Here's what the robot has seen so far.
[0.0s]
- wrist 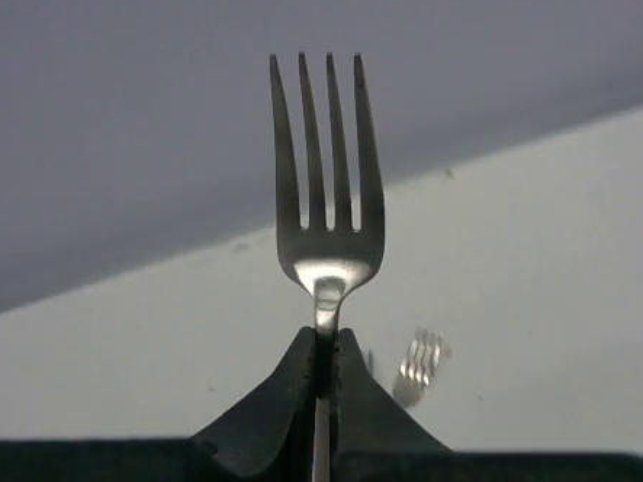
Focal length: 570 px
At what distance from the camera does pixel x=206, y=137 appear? 21.6 in.
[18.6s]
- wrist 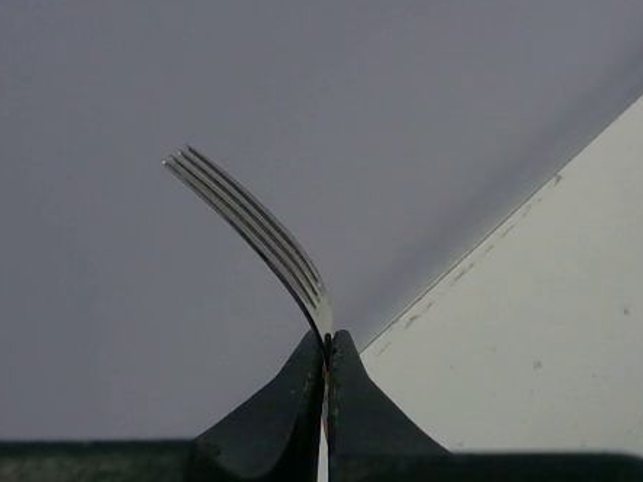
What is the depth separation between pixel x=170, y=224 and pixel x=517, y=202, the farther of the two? I'd say 4.9 in.
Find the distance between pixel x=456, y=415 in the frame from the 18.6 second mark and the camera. Estimated at 19.6 in.
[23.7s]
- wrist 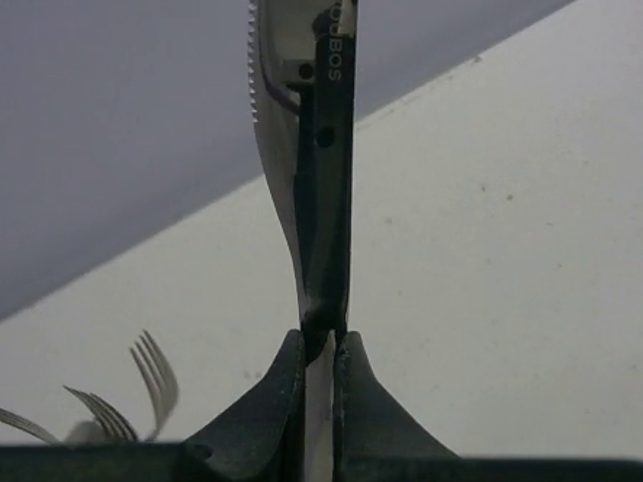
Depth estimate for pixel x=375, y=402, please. Estimated at 3.7 in.
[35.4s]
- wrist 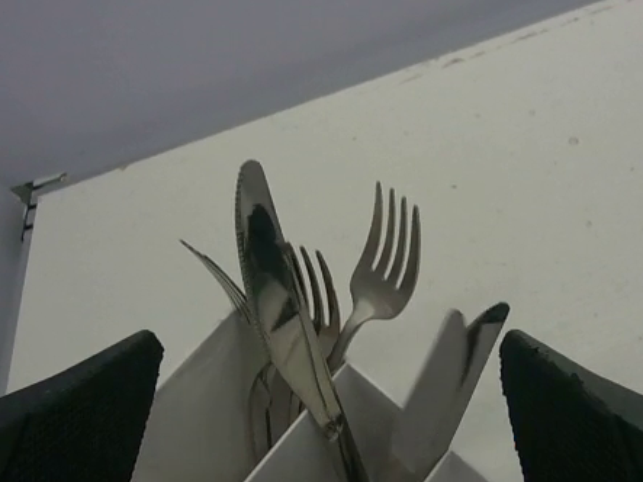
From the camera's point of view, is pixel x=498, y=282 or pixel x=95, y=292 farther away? Pixel x=95, y=292 is farther.
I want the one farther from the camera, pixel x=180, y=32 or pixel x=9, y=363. My answer is pixel x=180, y=32.
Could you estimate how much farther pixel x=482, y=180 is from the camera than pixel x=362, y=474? 7.5 in farther.
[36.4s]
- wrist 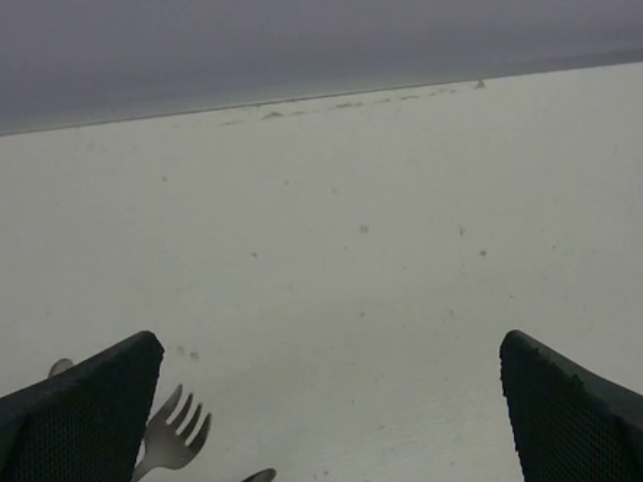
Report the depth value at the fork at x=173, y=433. Estimated at 10.0 in.
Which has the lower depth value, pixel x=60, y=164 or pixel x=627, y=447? Pixel x=627, y=447, it seems.
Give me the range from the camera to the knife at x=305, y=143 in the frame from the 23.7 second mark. Approximately 5.0 in.
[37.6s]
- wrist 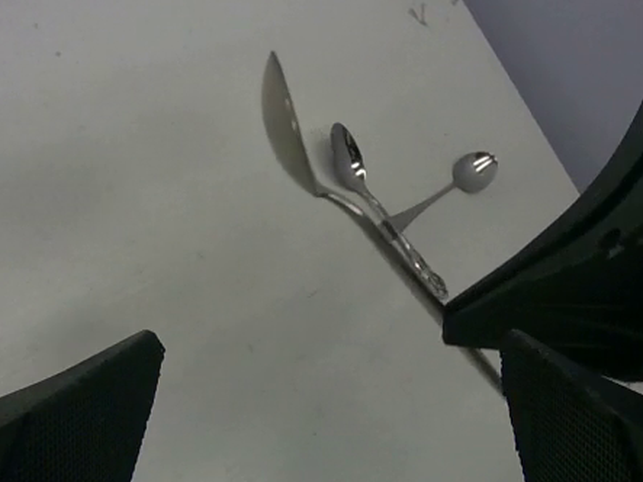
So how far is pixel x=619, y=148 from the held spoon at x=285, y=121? My estimate is 10.7 in.
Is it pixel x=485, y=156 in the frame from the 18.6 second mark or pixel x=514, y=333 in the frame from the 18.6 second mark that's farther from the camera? Pixel x=485, y=156 in the frame from the 18.6 second mark is further.
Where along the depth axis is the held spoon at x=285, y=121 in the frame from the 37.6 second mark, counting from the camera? I'd estimate 17.1 in.
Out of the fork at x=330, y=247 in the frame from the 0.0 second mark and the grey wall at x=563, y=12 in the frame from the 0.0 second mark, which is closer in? the fork
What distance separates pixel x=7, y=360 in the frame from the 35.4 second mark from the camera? Roughly 17.8 in.
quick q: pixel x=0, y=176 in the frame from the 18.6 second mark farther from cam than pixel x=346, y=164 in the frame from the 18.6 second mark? No
